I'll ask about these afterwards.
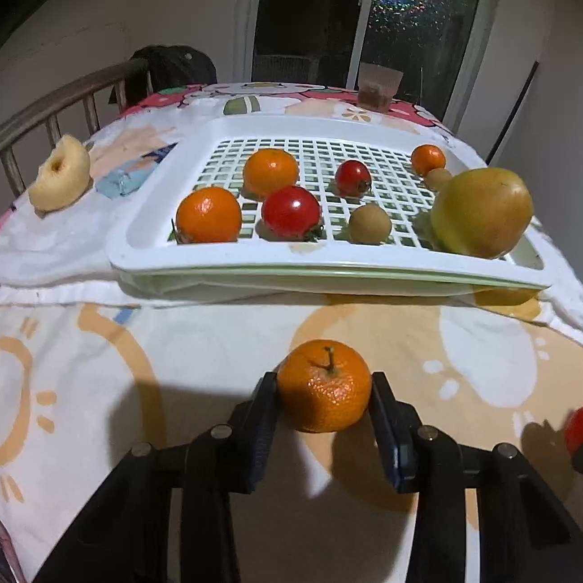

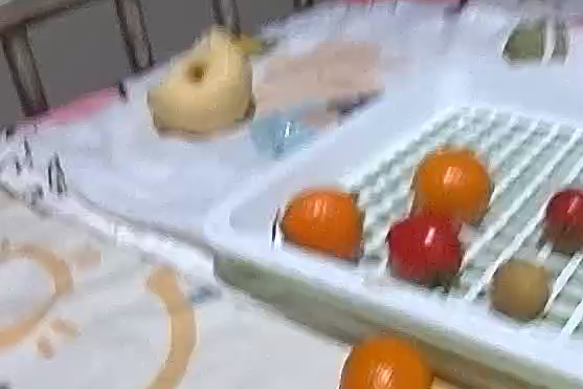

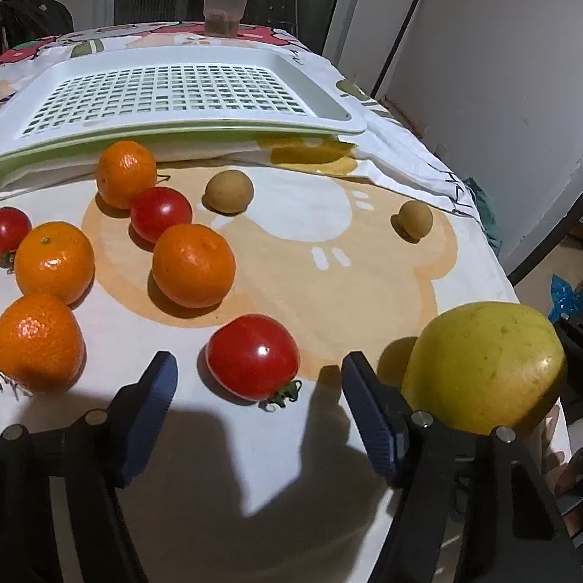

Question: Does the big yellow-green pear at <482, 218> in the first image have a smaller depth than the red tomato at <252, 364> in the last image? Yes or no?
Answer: no

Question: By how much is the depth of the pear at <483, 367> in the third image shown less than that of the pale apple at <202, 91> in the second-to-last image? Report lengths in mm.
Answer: 373

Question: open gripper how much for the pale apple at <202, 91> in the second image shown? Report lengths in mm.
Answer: 87

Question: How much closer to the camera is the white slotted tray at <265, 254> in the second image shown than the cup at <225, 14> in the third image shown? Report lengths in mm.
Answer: 152

